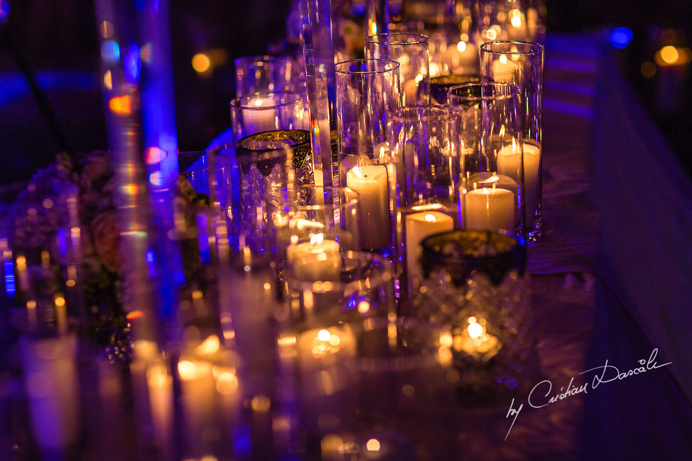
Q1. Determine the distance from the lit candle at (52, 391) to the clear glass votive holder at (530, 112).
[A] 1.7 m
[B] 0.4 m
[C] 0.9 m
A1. [C] 0.9 m

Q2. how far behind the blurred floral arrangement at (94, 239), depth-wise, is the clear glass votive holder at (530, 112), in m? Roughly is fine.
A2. 0.4 m

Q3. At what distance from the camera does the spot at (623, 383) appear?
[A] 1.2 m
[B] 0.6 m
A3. [A] 1.2 m

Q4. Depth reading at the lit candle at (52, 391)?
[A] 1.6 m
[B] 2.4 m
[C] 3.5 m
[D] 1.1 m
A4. [D] 1.1 m

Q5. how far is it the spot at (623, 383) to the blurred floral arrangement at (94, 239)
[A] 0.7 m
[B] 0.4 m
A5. [A] 0.7 m

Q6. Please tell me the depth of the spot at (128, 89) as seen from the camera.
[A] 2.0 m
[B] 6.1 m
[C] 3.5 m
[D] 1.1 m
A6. [D] 1.1 m

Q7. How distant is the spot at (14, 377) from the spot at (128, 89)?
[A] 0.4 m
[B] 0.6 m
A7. [A] 0.4 m

